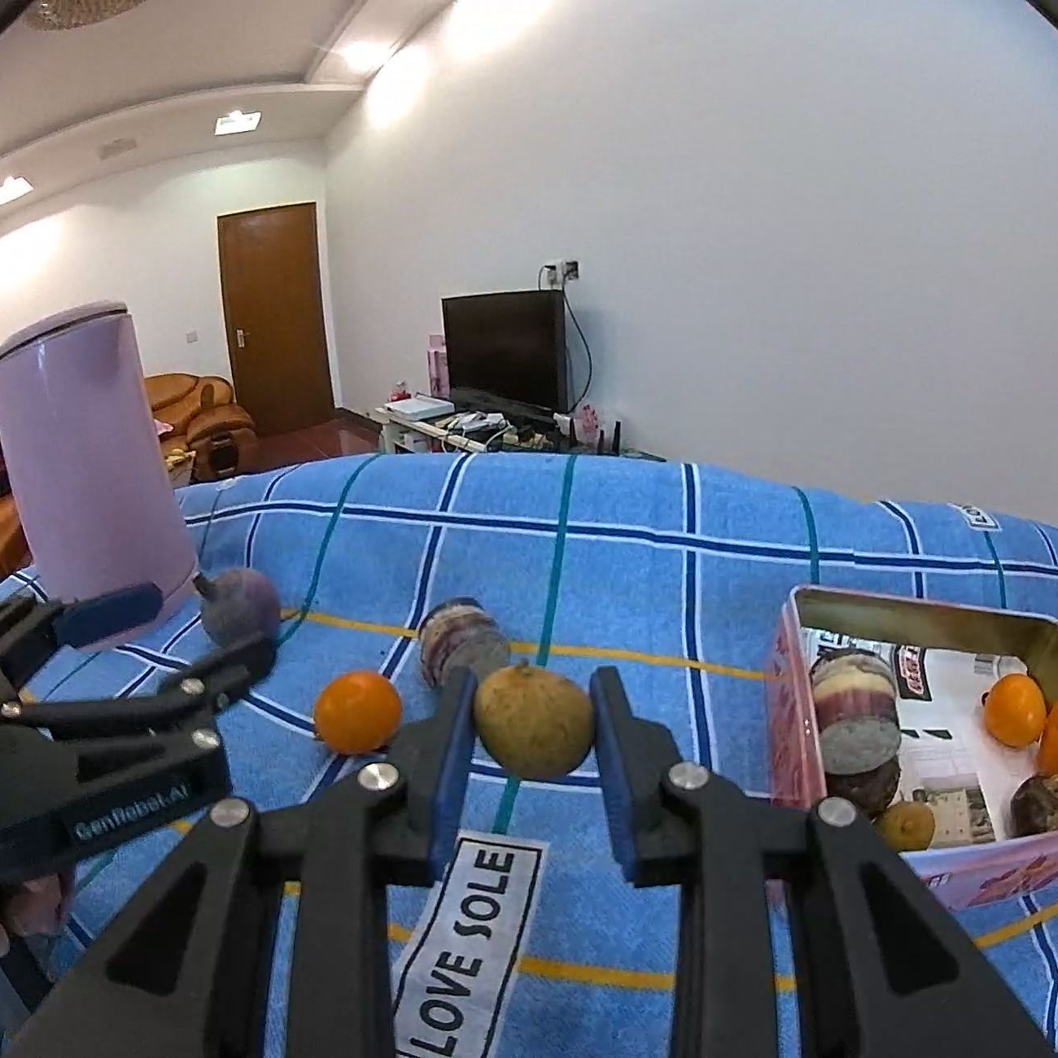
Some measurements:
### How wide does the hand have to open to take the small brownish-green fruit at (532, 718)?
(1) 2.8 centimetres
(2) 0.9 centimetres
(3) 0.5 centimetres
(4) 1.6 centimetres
(1) 2.8 centimetres

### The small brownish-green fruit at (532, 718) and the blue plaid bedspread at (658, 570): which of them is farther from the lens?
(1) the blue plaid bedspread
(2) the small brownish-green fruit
(1) the blue plaid bedspread

